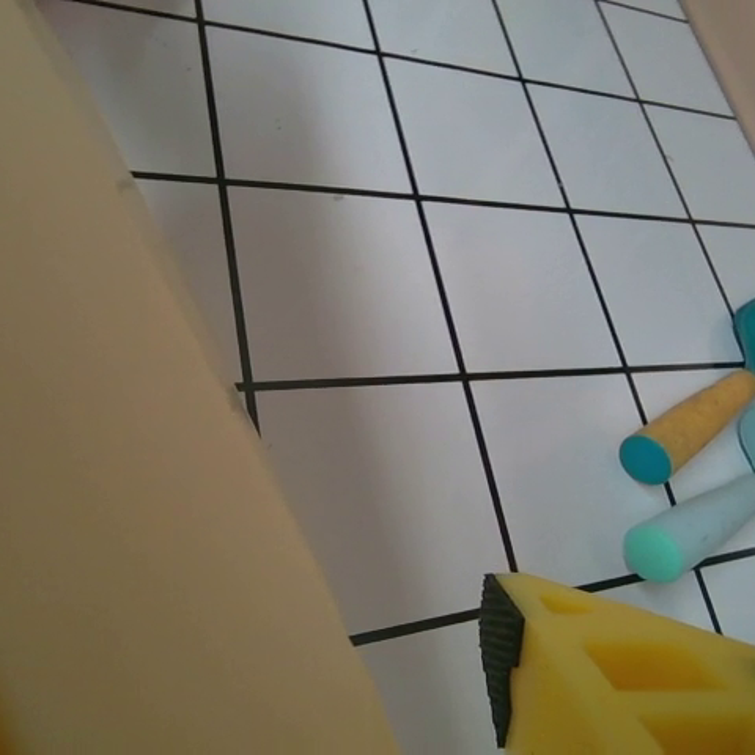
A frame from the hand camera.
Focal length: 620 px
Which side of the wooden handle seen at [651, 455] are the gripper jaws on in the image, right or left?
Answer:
left
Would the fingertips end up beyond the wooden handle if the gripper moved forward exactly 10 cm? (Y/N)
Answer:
N
